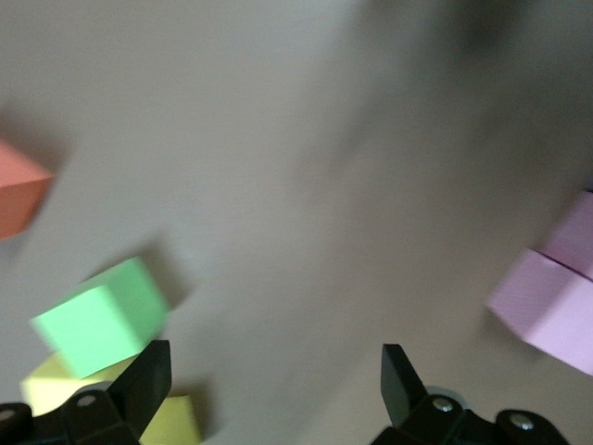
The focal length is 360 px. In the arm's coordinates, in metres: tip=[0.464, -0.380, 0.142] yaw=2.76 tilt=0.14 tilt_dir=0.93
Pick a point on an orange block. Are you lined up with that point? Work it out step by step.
Orange block: at (25, 181)
Going straight down, the gripper lands at: (293, 260)
Offset right in the image ≈ -0.207 m
Offset up in the image ≈ 0.075 m
Image right, in the arm's axes = (cos(yaw), sin(yaw)) = (cos(2.76), sin(2.76)) = (-0.928, 0.372)
Image up, in the arm's axes = (-sin(yaw), cos(yaw)) = (-0.372, -0.928)
Move = offset right × image right + offset up × image up = -0.207 × (-0.928, 0.372) + 0.075 × (-0.372, -0.928) = (0.164, -0.147) m
Target = tip + move = (0.464, -0.380) + (0.164, -0.147) = (0.628, -0.527) m
Length of the move = √(0.164² + (-0.147)²) = 0.220 m
Lined up (within 0.02 m)? 0.220 ≥ 0.02, so no
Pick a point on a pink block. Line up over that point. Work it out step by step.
Pink block: at (542, 300)
Going straight down, the gripper lands at: (293, 260)
Offset right in the image ≈ 0.183 m
Offset up in the image ≈ -0.017 m
Image right, in the arm's axes = (cos(yaw), sin(yaw)) = (cos(2.76), sin(2.76)) = (-0.928, 0.372)
Image up, in the arm's axes = (-sin(yaw), cos(yaw)) = (-0.372, -0.928)
Move = offset right × image right + offset up × image up = 0.183 × (-0.928, 0.372) + (-0.017) × (-0.372, -0.928) = (-0.164, 0.084) m
Target = tip + move = (0.464, -0.380) + (-0.164, 0.084) = (0.300, -0.296) m
Length of the move = √((-0.164)² + 0.084²) = 0.184 m
Lined up before moving (within 0.02 m)? 0.184 ≥ 0.02, so no
